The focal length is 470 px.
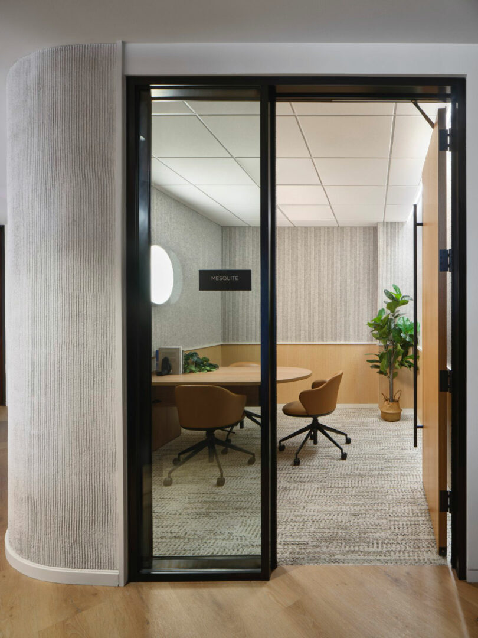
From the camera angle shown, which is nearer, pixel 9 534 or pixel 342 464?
pixel 9 534

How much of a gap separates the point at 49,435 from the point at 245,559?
46.1 inches

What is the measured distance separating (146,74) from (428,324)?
86.2 inches

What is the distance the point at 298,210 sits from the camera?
623 centimetres

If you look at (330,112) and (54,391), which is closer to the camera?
(54,391)

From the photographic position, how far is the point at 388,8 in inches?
81.0

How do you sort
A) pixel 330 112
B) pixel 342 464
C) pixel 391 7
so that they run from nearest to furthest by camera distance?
1. pixel 391 7
2. pixel 330 112
3. pixel 342 464

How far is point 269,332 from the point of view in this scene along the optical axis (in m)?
2.43

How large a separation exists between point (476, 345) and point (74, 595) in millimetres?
2279

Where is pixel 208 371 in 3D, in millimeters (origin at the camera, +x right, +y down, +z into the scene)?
(-159, 268, 2428)

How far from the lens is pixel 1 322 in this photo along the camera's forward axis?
23.8 feet

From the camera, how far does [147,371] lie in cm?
243

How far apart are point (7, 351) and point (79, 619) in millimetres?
1407

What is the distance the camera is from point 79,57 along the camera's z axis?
2.33 metres

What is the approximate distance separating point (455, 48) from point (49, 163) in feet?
6.82

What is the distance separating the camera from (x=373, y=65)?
2.33m

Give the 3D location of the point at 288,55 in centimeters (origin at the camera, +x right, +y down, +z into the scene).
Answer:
(24, -130, 234)

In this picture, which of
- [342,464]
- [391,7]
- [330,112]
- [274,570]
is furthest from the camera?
[342,464]

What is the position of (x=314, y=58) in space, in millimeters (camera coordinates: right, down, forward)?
(372, -1287, 2338)

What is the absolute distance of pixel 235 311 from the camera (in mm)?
2418

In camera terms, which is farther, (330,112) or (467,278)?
(330,112)

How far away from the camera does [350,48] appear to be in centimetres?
233

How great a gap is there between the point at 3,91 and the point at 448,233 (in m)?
3.04
